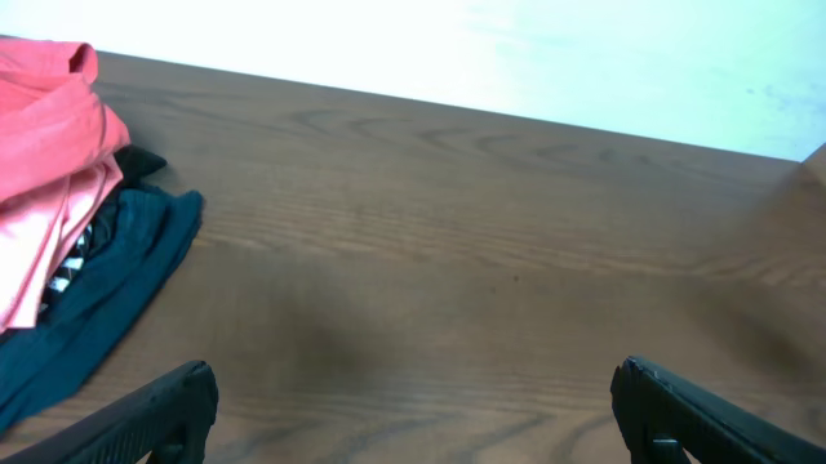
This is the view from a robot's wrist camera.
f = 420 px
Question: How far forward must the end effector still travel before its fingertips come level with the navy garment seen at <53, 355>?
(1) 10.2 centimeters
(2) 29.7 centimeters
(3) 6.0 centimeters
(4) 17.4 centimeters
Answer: 4

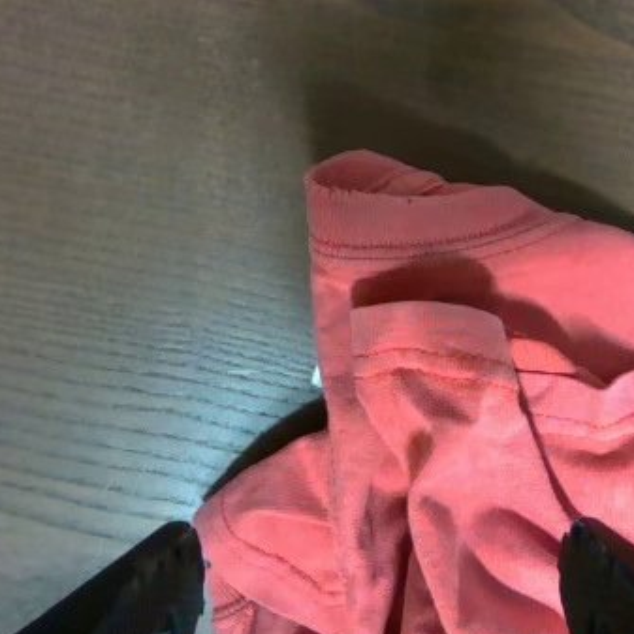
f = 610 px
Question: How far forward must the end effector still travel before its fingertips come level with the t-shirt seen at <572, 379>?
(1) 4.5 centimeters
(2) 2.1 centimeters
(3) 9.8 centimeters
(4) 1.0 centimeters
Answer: 3

